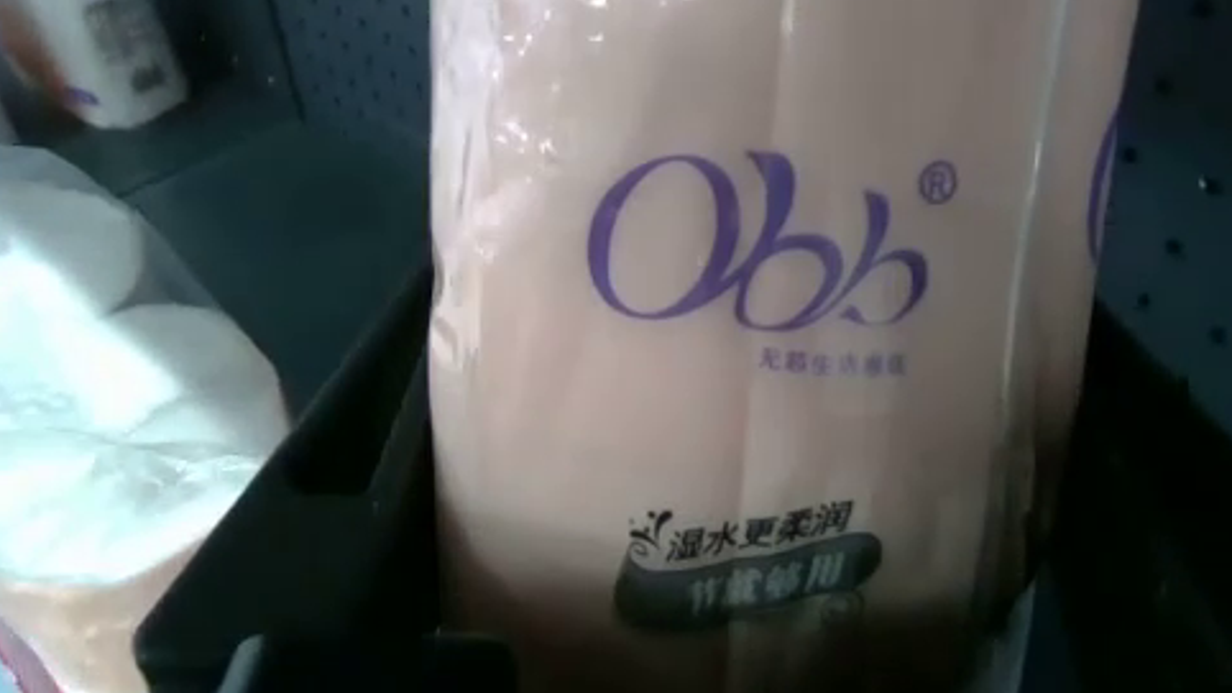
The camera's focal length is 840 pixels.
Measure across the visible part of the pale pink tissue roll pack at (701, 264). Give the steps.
Real size ~ 6.2 cm
Edge pixels: (438, 263), (1093, 266)
Size in the image = sqrt((1093 - 438)**2 + (266 - 263)**2) = 655 px
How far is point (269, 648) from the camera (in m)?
0.06
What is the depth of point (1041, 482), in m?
0.09
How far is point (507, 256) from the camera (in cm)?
7.1
